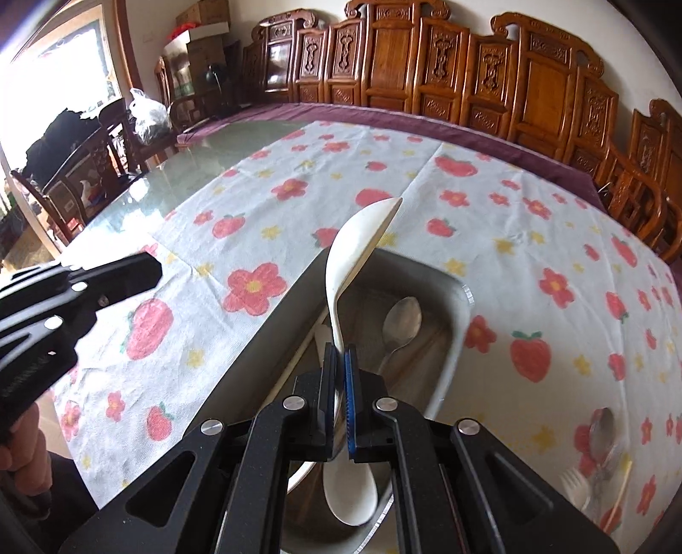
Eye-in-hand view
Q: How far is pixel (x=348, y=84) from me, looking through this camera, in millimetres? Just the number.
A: 1025
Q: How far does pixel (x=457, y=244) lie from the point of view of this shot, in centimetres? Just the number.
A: 27.7
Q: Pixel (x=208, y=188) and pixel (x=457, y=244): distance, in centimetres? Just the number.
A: 41.6
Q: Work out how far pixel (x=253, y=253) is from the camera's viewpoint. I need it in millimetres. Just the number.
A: 289
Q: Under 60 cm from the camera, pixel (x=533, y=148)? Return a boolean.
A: False
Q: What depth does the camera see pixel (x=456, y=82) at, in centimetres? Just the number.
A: 77.1
